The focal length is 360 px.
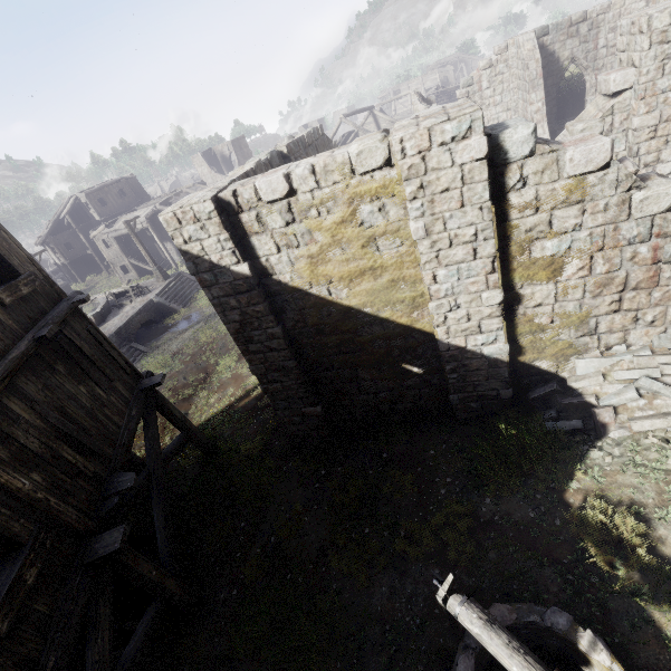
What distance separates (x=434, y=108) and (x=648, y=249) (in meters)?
4.40

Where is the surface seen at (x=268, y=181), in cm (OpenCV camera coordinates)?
(-121, -278, 640)

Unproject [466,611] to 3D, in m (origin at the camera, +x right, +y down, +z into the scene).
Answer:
(1.38, 2.90, 3.82)

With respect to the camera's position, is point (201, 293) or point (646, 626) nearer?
point (646, 626)

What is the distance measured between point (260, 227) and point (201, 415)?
10728mm

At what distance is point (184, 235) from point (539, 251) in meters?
6.76

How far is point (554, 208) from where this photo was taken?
19.5 ft

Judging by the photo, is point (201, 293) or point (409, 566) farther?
point (201, 293)

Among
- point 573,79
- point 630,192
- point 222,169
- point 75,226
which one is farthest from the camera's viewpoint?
point 222,169

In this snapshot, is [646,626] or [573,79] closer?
[646,626]

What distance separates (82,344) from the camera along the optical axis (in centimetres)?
823

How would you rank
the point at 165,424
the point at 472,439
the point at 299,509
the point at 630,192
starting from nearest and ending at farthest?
the point at 630,192 → the point at 472,439 → the point at 299,509 → the point at 165,424

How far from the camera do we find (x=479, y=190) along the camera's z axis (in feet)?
18.5

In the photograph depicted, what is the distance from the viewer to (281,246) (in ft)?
23.6

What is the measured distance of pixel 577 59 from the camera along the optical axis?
62.1ft

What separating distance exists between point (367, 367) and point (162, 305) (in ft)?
67.5

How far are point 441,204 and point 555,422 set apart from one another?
500cm

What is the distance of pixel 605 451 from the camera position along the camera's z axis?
659cm

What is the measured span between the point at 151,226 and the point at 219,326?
17.8 m

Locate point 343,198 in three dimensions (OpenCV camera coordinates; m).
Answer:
(0.14, -2.48, 6.40)

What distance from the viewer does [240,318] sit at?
8.20m

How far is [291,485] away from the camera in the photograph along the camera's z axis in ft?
32.9

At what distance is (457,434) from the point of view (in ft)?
28.3
